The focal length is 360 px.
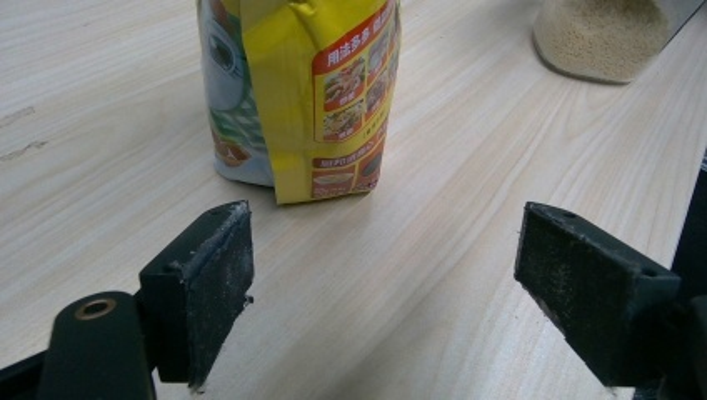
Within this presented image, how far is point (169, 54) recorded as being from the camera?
22.2 cm

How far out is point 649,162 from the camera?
0.689ft

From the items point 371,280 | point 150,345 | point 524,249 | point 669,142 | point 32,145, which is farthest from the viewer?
point 669,142

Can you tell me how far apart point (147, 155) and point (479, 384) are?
0.178 m

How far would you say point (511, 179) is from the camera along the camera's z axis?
192 millimetres

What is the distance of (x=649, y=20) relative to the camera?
0.211m

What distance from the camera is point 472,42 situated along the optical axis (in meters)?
0.265

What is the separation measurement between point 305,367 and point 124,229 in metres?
0.097

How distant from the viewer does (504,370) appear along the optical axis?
0.136m

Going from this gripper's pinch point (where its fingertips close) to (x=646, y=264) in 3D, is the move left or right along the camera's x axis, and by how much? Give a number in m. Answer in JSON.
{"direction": "right", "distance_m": 0.044}

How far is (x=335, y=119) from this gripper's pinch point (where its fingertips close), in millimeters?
37

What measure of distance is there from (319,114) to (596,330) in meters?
0.089

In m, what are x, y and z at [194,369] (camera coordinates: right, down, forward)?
(-0.030, 0.032, 0.068)

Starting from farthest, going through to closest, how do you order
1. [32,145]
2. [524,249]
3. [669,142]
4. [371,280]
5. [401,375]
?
[669,142], [32,145], [371,280], [401,375], [524,249]

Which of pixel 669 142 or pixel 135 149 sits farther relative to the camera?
pixel 669 142

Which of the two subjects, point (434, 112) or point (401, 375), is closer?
point (401, 375)

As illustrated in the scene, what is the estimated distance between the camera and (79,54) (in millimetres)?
214

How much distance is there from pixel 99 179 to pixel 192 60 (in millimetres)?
96

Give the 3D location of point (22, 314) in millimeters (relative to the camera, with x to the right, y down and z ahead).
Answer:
(-120, 41, 131)

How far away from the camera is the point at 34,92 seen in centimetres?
19.3

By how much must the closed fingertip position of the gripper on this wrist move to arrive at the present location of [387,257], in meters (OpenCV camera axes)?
(0.005, 0.018, 0.045)

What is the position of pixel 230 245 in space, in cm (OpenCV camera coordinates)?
(-2.8, 1.0, 8.2)

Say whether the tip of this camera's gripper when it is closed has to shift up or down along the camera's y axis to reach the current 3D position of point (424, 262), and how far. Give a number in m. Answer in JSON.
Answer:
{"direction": "down", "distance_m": 0.020}

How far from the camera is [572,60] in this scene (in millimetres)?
240

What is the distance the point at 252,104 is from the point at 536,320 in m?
0.139

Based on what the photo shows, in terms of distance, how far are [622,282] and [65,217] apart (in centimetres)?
19.4

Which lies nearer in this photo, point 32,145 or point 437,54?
point 32,145
